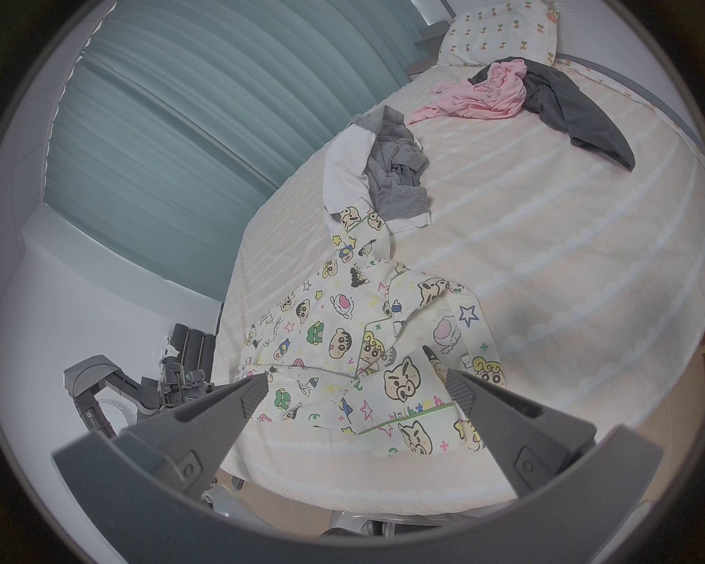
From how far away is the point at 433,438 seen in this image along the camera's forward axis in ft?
0.415

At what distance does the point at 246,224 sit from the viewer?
1512mm

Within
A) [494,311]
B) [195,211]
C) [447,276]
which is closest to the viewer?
[494,311]

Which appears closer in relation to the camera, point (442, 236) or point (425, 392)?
point (425, 392)

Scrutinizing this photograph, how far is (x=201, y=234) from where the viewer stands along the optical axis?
1.447 m

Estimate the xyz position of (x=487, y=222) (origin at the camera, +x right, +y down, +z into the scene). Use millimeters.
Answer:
(200, -87, 236)

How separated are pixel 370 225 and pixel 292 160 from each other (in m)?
1.251

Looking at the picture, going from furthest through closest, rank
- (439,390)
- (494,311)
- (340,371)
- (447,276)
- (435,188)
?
(435,188), (340,371), (447,276), (494,311), (439,390)

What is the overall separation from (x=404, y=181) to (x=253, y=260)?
2.438 feet

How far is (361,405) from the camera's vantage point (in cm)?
21.3

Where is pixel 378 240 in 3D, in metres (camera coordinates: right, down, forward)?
(0.044, -0.068, 0.311)

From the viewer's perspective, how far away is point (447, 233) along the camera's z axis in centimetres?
27.4

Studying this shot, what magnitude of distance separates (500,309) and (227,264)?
2.177 meters

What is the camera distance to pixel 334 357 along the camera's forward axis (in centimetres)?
30.0

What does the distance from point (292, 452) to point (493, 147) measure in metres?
0.698

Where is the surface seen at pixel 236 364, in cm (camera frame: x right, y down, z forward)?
(-37.2, 26.5, 52.9)

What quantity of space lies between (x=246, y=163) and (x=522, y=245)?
1586 millimetres

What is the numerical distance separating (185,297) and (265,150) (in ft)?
5.828

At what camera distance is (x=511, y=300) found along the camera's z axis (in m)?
0.182

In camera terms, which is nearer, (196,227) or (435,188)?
(435,188)

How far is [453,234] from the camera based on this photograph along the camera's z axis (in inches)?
10.50

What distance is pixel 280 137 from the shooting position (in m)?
1.068

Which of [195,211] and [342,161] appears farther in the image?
[195,211]
